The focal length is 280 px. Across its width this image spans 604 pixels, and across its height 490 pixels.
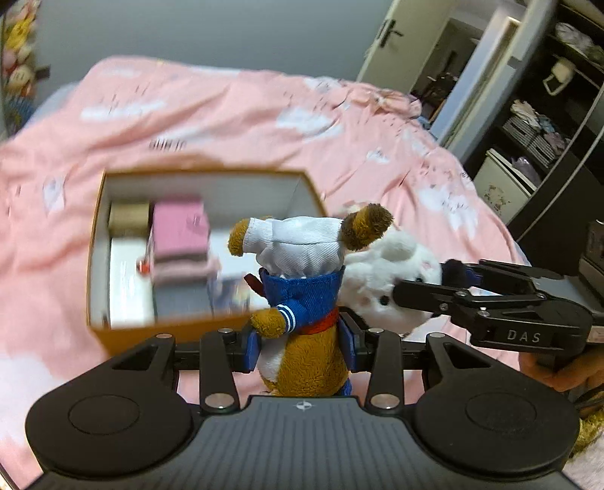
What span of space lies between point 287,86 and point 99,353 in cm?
96.2

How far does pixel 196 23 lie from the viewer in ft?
4.242

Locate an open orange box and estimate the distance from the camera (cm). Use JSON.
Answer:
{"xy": [98, 264], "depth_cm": 26.0}

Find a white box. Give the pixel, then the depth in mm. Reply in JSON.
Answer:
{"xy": [128, 279], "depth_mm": 312}

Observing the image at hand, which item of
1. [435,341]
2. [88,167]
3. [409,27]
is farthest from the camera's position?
[409,27]

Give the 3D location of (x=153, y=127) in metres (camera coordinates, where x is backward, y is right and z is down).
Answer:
(-0.504, -0.321, -0.263)

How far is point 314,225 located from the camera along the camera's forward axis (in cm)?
12.6

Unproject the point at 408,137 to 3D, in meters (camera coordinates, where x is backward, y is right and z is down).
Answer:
(-0.984, 0.412, -0.439)

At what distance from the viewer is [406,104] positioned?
1.276 meters

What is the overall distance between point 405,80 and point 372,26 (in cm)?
66.4

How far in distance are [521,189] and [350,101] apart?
1.535 metres

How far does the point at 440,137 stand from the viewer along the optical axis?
2973 mm

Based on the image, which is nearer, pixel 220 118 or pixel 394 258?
pixel 394 258

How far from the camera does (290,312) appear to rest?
0.118 metres

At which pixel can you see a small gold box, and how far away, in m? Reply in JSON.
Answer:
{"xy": [128, 216], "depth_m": 0.331}

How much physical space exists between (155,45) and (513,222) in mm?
2826

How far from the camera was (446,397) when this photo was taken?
5.6cm

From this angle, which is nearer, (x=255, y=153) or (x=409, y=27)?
(x=255, y=153)

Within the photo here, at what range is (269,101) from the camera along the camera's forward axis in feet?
2.241

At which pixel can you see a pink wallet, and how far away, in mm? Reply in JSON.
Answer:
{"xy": [181, 230], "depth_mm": 354}

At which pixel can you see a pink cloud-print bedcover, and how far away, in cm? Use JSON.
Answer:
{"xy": [226, 112], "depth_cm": 59.7}

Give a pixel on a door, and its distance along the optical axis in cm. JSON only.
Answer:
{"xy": [389, 38], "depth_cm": 161.6}

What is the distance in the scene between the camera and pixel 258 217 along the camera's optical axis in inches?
18.94
